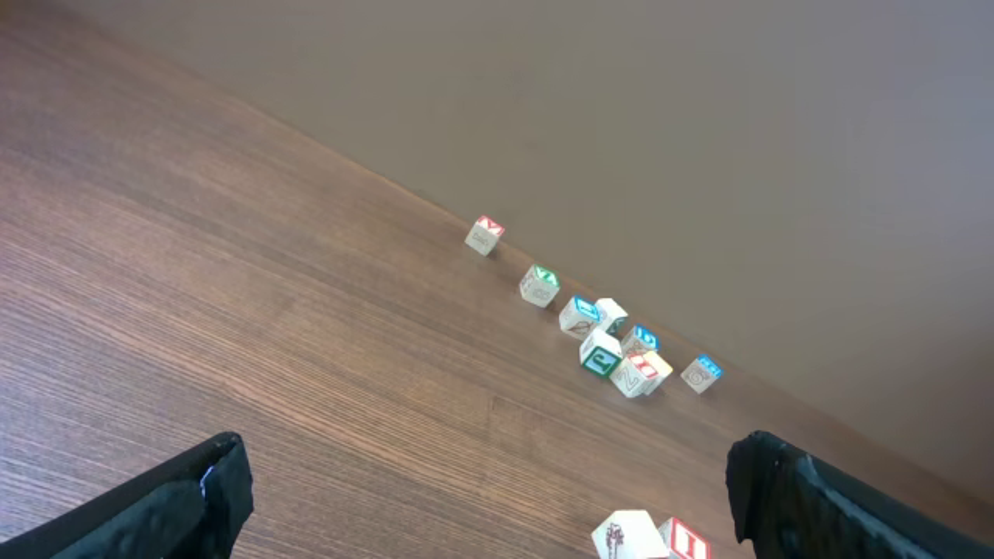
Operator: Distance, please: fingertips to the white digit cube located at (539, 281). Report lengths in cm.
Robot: around 44.5 centimeters
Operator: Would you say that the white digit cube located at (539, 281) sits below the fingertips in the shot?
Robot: no
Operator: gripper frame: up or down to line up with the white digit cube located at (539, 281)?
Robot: down
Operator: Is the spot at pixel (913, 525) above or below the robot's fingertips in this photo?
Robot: below
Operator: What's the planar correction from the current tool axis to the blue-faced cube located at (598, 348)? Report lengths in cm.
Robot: right: 9.5 centimeters / down: 20.1 centimeters
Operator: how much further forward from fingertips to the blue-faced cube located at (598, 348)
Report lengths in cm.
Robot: around 33.8 centimeters
